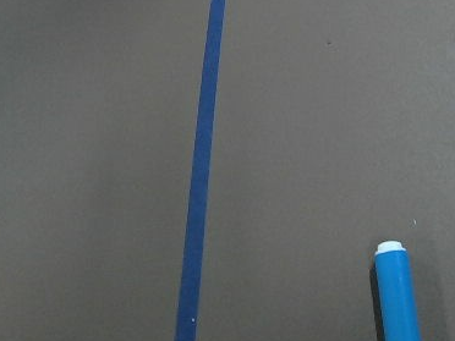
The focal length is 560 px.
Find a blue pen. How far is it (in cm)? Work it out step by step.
Location: (393, 265)
Opposite edges: (384, 335), (418, 331)
Apparent size = √((418 − 384)² + (335 − 331)²) = 34 px
True size ≈ 1.5 cm
Distance from the camera = focal length × true size ÷ apparent size = 560 × 1.5 ÷ 34 = 24.7 cm
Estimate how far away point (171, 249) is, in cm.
29.0
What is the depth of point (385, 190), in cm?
29.2
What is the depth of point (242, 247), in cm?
28.5
